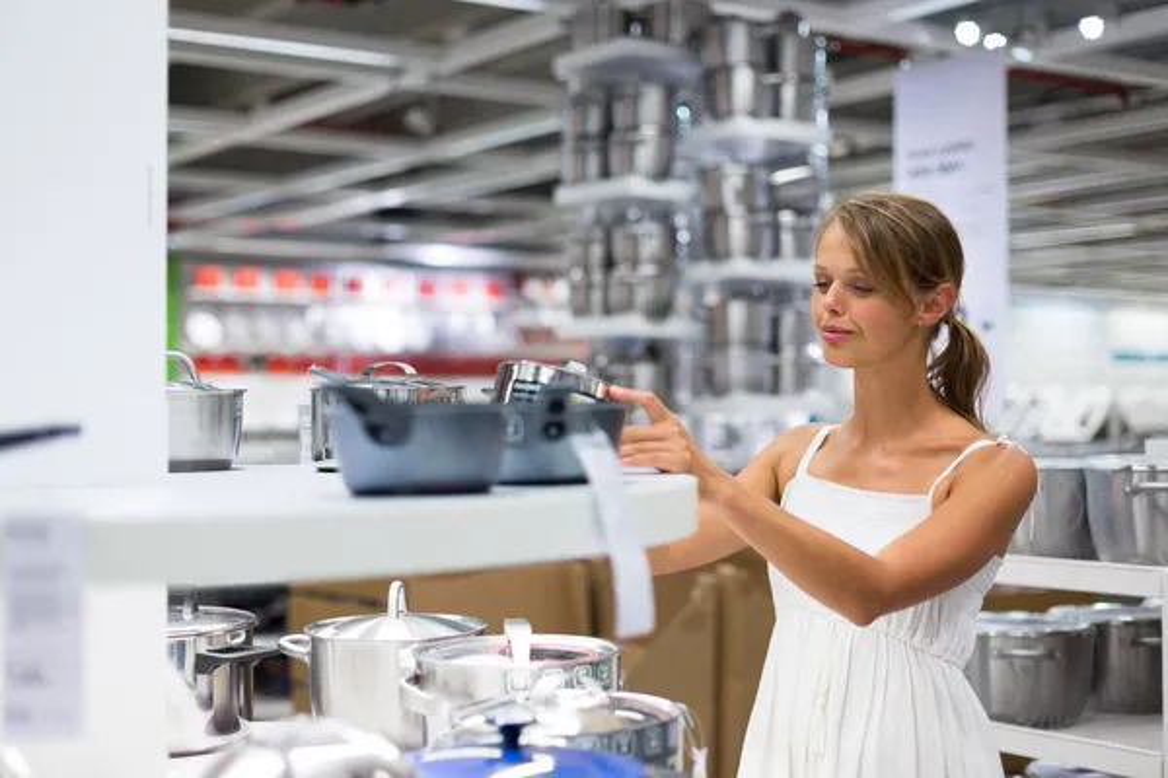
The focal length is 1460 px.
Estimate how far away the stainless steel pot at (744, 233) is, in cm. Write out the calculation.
Endpoints: (703, 236), (778, 235)
True span ≈ 30.3 cm
Apparent span = √((778 − 703)² + (236 − 235)²) = 75 px
Depth = focal length × true span ÷ apparent span = 1460 × 30.3 ÷ 75 = 589.8 cm
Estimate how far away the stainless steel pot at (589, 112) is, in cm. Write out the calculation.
Endpoints: (586, 89), (586, 137)
True span ≈ 20.2 cm
Apparent span = 137 − 89 = 48 px
Depth = focal length × true span ÷ apparent span = 1460 × 20.2 ÷ 48 = 614.4 cm
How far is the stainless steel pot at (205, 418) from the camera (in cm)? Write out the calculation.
Endpoints: (180, 351), (182, 472)
True span ≈ 14.4 cm
Apparent span = √((182 − 180)² + (472 − 351)²) = 121 px
Depth = focal length × true span ÷ apparent span = 1460 × 14.4 ÷ 121 = 173.8 cm
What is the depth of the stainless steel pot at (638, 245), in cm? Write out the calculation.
Endpoints: (609, 242), (675, 242)
True span ≈ 27.5 cm
Apparent span = 675 − 609 = 66 px
Depth = focal length × true span ÷ apparent span = 1460 × 27.5 ÷ 66 = 608.3 cm
